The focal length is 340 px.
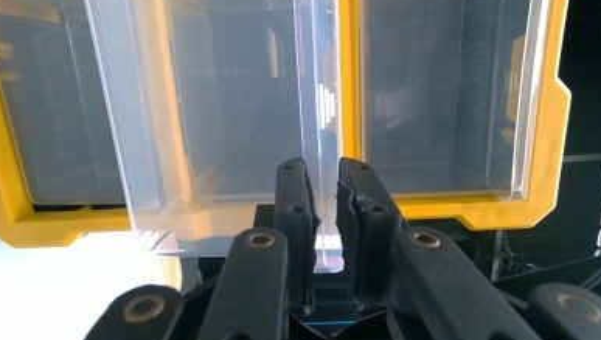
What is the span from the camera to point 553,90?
158 millimetres

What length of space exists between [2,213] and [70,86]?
0.080 meters

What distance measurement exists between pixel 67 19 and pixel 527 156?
0.237 meters

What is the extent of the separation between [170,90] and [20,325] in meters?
0.189

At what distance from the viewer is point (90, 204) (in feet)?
0.616

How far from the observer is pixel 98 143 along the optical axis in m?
0.178

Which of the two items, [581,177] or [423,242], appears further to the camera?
[581,177]

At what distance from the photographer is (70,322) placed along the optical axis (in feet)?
0.842

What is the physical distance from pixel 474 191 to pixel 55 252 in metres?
0.284

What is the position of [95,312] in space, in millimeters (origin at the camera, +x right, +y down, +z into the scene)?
(-176, 123, 286)

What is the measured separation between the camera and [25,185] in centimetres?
18.5

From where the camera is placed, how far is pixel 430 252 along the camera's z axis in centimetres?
6.6

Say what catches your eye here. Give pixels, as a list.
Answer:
- clear drawer (221,101)

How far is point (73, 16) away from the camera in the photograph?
162 mm

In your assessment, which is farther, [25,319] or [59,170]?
[25,319]

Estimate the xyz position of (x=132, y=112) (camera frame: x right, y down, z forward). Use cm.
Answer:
(-7.3, -2.5, 14.4)

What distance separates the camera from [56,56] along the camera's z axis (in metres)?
0.167

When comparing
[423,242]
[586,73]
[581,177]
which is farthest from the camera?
[581,177]
